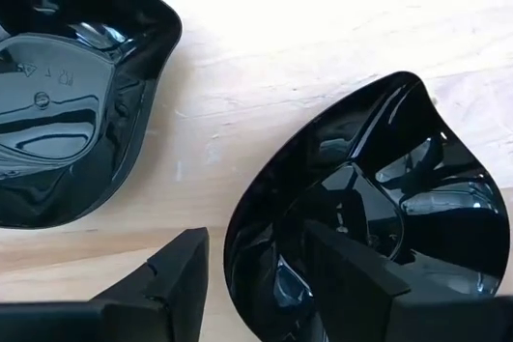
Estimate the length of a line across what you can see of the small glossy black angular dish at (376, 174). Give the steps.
Actual span ≈ 9.8 cm
Edge pixels: (225, 248), (487, 172)
Span in the image = sqrt((487 - 225)^2 + (248 - 172)^2) = 273 px
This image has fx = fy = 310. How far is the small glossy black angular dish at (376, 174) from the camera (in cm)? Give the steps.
Depth = focal length * actual span / span in the image = 310 * 9.8 / 273 = 11.1 cm
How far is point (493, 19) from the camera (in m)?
0.119
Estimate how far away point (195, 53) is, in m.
0.118
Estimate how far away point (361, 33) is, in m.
0.118
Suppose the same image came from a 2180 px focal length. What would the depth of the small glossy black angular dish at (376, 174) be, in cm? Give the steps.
Depth = focal length * actual span / span in the image = 2180 * 9.8 / 273 = 78.3 cm
